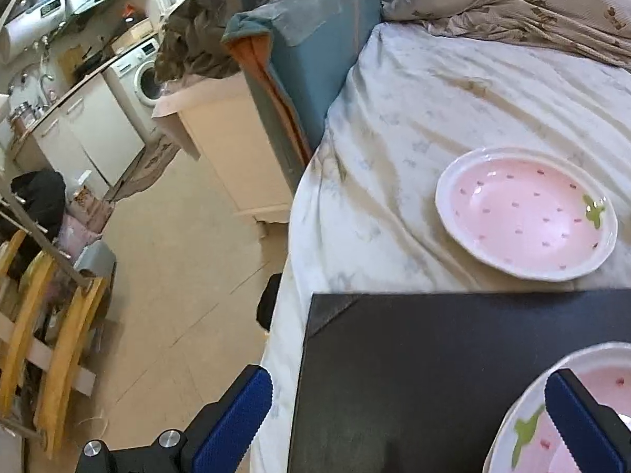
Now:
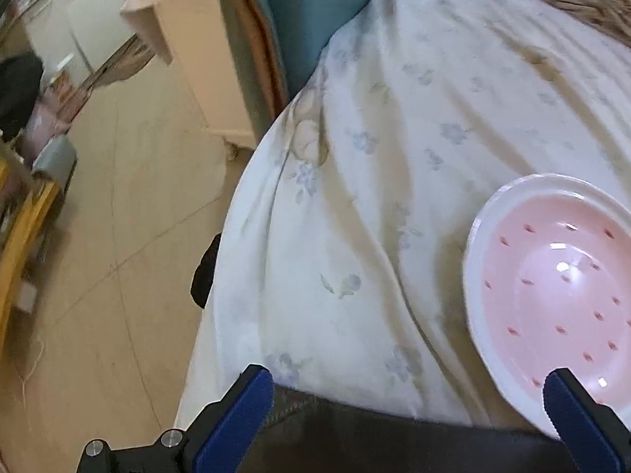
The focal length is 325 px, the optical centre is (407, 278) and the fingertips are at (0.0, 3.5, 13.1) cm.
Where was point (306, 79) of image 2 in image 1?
[320, 138]
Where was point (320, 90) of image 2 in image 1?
[331, 142]
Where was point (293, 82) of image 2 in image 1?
[312, 144]
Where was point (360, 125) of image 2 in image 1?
[361, 156]
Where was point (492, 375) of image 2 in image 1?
[474, 255]
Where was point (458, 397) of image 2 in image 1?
[454, 276]
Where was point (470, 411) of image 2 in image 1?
[464, 283]
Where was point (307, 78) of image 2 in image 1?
[320, 137]
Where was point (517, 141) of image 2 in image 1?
[463, 140]
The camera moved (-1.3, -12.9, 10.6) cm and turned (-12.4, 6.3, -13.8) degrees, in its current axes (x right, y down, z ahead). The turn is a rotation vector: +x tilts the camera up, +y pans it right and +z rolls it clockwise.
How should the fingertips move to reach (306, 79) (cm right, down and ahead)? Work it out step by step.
In image 1: (320, 138)
Lens distortion: too large to triangulate
Depth ~ 24.0 cm
Right of the camera ~ -9.0 cm
Down from the camera ~ -17.7 cm
Offset = (right, down, depth) - fingertips = (-9.0, -17.7, 24.0) - (0.0, 3.5, 13.1) = (-9.0, -21.2, 10.9) cm
Between the fingers? no
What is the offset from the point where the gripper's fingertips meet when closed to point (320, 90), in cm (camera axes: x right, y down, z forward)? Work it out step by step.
In image 1: (331, 142)
Lens distortion: too large to triangulate
Depth ~ 23.2 cm
Right of the camera ~ -7.3 cm
Down from the camera ~ -15.7 cm
Offset = (right, down, depth) - fingertips = (-7.3, -15.7, 23.2) - (0.0, 3.5, 13.1) = (-7.3, -19.2, 10.1) cm
Between the fingers? no
